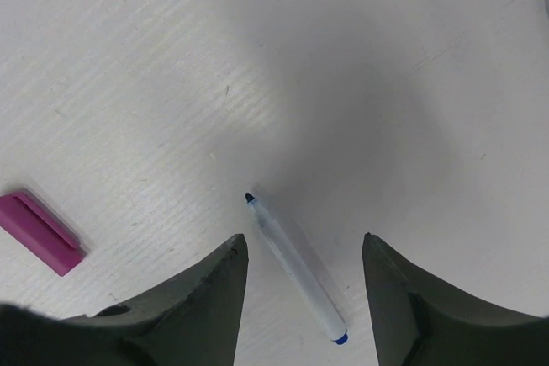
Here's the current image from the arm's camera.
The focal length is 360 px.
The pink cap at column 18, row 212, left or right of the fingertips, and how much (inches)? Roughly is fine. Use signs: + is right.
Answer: -5
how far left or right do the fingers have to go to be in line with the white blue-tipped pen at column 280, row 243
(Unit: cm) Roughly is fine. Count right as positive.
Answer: -1
